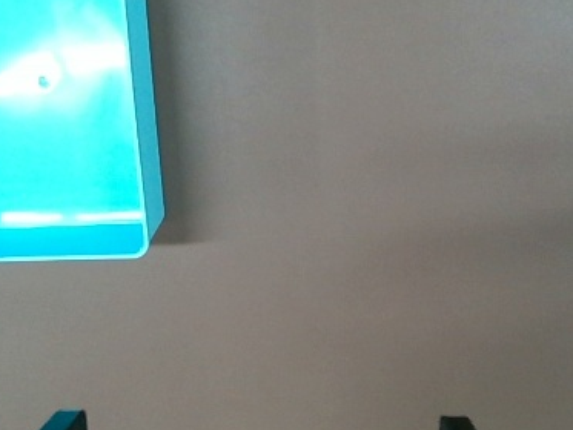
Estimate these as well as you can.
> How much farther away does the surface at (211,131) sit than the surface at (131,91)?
9.1cm
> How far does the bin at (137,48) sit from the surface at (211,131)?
10.8cm
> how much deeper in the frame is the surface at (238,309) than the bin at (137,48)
9.9cm
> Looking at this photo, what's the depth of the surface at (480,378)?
64.8cm
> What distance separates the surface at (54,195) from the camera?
62.8cm
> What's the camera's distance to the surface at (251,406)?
66.6cm
